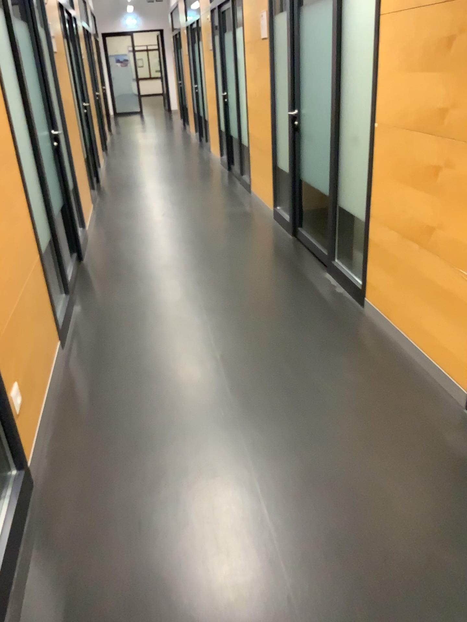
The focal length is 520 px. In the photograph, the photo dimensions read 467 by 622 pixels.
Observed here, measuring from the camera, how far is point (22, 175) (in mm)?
2350

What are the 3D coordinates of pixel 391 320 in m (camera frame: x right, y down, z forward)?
(0.86, 0.09, 2.83)

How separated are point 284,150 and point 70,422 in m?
3.31

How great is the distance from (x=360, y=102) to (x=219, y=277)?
59.8 inches

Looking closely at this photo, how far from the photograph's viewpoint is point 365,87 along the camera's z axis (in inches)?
111

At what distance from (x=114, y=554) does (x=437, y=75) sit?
214cm

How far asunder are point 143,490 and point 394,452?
38.0 inches

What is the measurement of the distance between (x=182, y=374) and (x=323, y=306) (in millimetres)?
1075

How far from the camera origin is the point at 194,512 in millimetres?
1811

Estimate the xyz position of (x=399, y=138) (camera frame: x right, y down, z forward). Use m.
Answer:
(0.79, -0.78, 2.47)

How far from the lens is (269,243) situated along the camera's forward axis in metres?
4.43

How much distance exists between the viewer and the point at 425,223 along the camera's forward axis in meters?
2.36

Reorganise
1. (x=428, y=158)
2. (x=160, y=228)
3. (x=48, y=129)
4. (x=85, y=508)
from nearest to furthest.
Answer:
(x=85, y=508), (x=428, y=158), (x=48, y=129), (x=160, y=228)

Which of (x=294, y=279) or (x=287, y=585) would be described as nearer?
(x=287, y=585)

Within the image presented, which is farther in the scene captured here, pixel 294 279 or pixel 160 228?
pixel 160 228

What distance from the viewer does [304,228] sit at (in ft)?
15.2

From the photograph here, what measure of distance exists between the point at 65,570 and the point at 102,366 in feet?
4.08

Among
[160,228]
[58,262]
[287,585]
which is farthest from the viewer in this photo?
[160,228]

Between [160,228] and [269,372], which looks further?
[160,228]

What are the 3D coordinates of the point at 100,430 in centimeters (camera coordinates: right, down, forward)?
(-58, 55, 227)

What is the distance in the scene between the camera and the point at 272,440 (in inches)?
84.1

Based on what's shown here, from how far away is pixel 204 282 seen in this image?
3727 mm

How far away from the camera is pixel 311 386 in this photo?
8.11 feet
